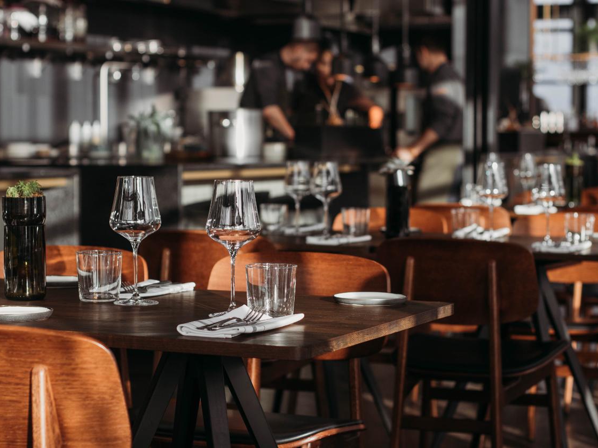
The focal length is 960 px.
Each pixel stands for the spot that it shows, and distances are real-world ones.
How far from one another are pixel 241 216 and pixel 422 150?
20.4 ft

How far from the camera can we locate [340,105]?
7.90 metres

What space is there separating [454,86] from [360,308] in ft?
20.6

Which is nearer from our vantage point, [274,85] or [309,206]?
[309,206]

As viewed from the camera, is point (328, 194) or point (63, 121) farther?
point (63, 121)

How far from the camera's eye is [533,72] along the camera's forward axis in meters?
10.0

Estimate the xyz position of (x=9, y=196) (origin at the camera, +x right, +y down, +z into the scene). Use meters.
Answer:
(-0.62, -0.06, 2.03)

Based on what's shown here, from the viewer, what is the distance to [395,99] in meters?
10.2

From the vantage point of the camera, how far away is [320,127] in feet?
20.6

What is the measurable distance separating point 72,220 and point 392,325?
10.0 feet

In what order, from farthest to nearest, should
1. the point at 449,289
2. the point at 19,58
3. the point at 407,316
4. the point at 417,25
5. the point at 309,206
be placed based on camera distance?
the point at 417,25 → the point at 19,58 → the point at 309,206 → the point at 449,289 → the point at 407,316

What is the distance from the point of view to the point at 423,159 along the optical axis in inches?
326

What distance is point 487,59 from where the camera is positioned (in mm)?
8245

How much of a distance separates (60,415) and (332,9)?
8594 mm

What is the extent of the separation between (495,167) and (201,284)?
1.41 m

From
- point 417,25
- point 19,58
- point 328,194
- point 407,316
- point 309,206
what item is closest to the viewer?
point 407,316

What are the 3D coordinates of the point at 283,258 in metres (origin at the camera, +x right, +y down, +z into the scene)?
(-0.04, 0.09, 2.48)

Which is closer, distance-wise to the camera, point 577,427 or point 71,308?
point 71,308

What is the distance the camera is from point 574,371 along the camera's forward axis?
3.27m

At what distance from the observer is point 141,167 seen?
4.54 meters

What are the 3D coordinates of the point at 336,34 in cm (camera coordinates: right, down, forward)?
(40, -205, 1034)

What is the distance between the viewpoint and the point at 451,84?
7907 mm

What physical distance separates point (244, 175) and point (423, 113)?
382 cm
